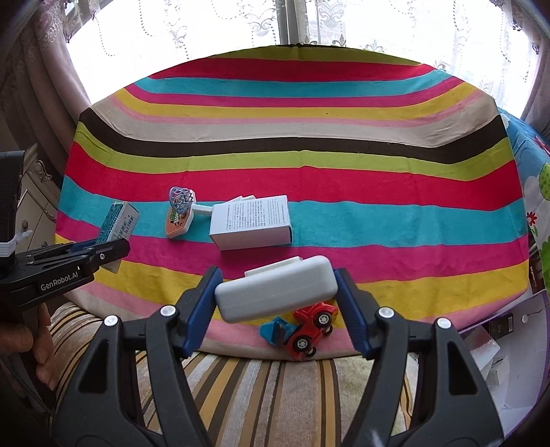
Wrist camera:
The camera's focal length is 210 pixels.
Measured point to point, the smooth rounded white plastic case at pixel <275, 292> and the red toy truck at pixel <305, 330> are 8.0 cm apart.
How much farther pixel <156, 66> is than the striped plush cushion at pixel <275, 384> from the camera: 32.1 cm.
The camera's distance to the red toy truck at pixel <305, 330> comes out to 14.7 cm.
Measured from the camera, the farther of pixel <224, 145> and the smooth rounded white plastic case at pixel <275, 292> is pixel <224, 145>.
